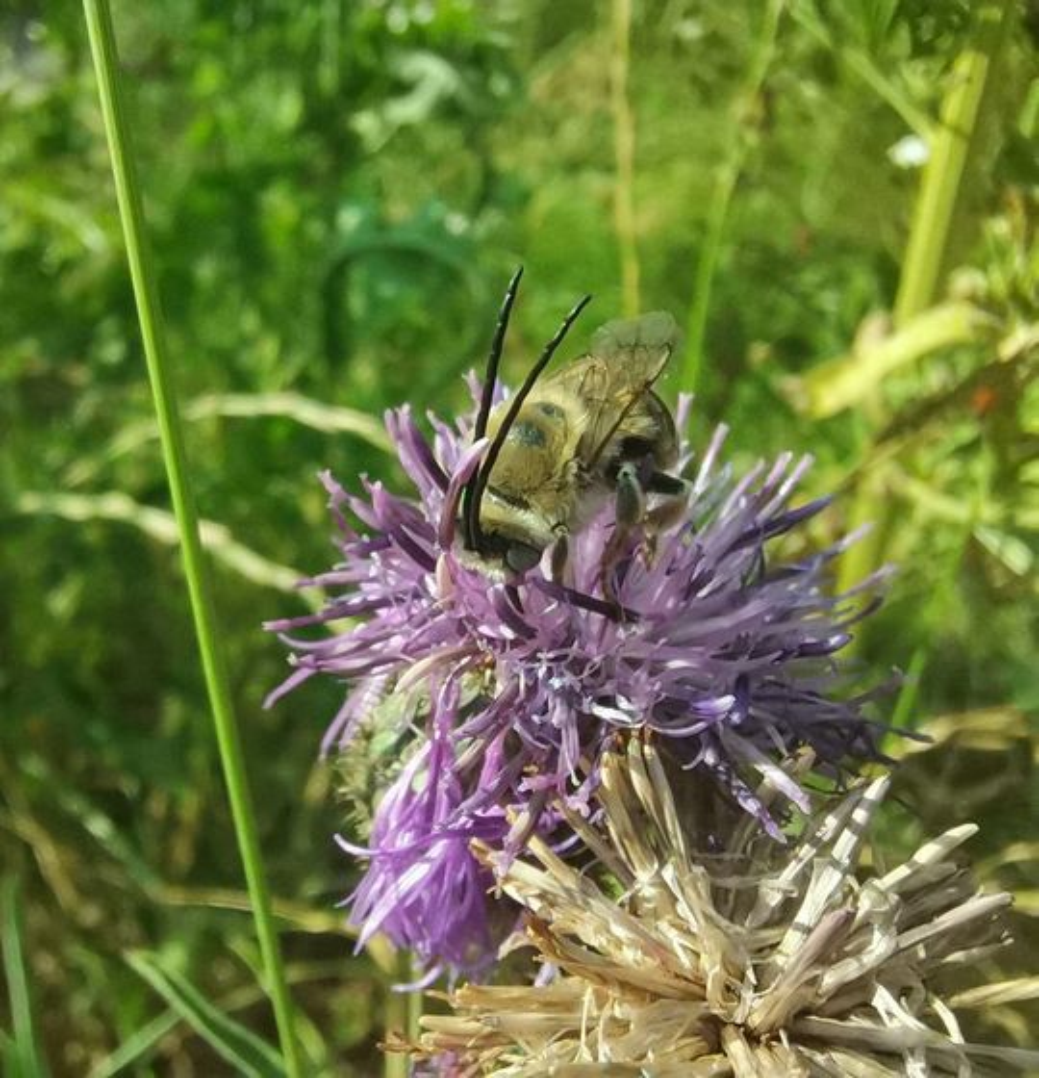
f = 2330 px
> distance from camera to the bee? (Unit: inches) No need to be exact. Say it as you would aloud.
Four inches.
